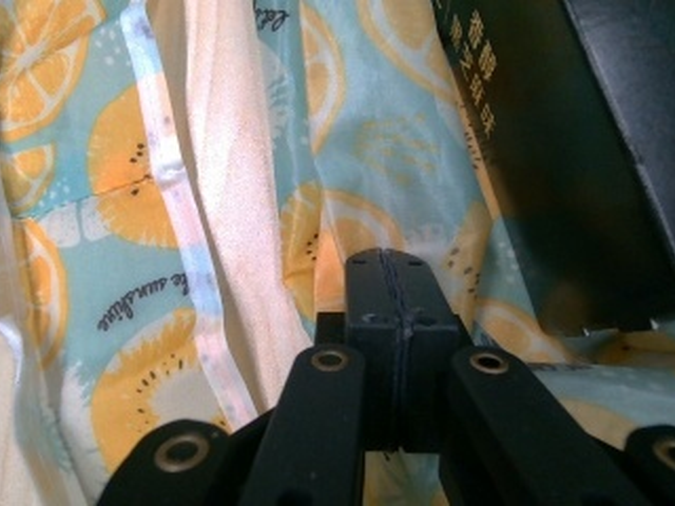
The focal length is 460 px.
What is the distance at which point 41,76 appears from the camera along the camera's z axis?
0.13m

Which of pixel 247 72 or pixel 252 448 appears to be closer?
pixel 252 448

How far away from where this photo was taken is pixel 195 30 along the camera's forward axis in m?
0.13

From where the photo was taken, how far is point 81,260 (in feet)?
0.39

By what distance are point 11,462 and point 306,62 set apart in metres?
0.13

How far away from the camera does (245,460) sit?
2.38 inches

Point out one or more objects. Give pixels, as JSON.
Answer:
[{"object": "black box", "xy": [650, 138]}]

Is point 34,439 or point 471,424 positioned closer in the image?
point 471,424

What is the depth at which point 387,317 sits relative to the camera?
78 millimetres

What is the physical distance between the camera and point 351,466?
0.05 metres

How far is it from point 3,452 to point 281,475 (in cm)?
9.8

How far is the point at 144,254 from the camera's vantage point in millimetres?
118

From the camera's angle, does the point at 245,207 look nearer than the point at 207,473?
No

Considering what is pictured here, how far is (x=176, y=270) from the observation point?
117 mm

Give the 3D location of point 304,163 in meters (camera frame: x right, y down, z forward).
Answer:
(-0.009, -0.024, 0.125)

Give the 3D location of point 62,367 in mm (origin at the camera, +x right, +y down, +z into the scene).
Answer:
(-68, 29, 113)

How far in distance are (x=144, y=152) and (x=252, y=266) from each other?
0.04m
